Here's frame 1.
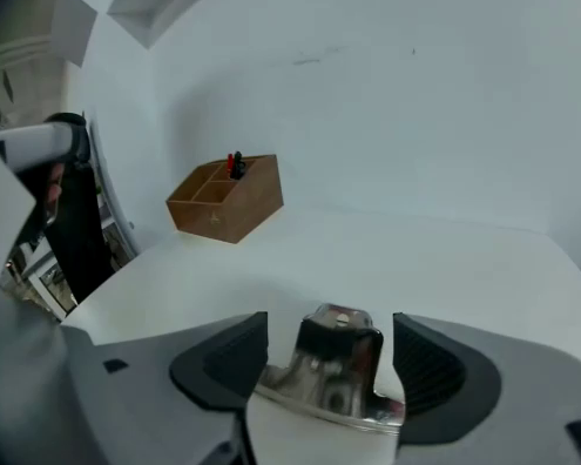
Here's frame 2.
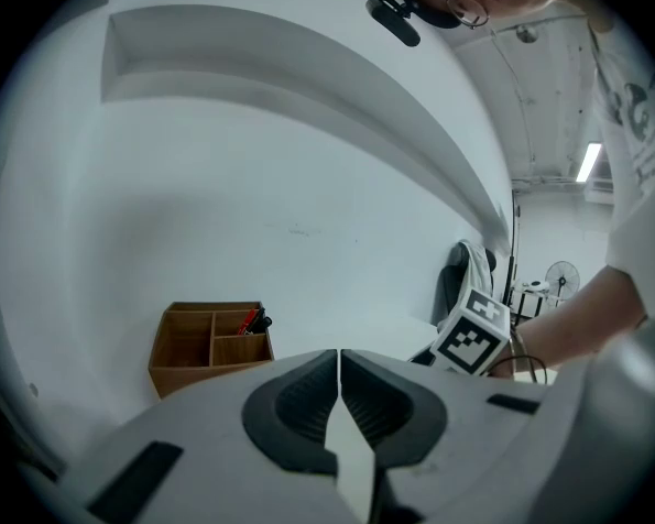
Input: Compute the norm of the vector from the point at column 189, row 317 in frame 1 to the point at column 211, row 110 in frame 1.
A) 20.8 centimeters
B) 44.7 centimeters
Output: B)
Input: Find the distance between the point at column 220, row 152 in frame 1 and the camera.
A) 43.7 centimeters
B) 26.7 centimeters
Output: A)
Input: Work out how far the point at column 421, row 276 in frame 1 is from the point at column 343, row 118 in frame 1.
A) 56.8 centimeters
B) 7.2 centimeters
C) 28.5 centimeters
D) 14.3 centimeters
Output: C)
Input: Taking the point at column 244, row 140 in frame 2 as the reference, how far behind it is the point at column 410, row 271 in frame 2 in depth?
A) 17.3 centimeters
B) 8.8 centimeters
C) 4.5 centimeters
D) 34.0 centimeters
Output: D)
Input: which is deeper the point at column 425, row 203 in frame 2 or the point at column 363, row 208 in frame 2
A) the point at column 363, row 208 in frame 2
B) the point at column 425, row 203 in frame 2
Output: B)
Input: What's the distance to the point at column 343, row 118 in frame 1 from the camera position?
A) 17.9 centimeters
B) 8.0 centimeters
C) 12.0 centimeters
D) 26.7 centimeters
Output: D)
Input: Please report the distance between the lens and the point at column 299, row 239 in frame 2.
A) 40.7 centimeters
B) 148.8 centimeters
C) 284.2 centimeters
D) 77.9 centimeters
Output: A)
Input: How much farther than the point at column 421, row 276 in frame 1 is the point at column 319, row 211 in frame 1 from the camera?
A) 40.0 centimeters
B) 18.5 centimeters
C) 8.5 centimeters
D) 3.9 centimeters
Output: B)
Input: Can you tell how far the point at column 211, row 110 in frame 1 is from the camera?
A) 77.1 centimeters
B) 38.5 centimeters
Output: B)
